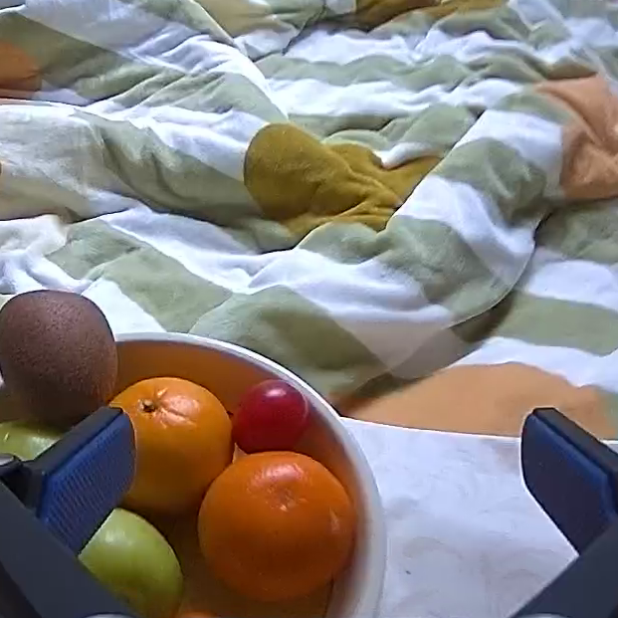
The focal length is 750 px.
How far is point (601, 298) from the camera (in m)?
0.645
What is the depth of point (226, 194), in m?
0.712
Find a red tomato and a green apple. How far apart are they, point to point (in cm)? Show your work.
Red tomato: at (271, 415), depth ≈ 29.0 cm
Green apple: at (126, 554), depth ≈ 23.6 cm
Offset across the image ≈ 6.2 cm
Depth offset = 29.0 - 23.6 = 5.4 cm
Distance = sqrt(offset across the image^2 + depth offset^2) = sqrt(6.2^2 + 5.4^2) = 8.2 cm
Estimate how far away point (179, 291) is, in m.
0.640
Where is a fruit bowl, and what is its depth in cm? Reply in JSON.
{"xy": [204, 361], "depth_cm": 32.5}
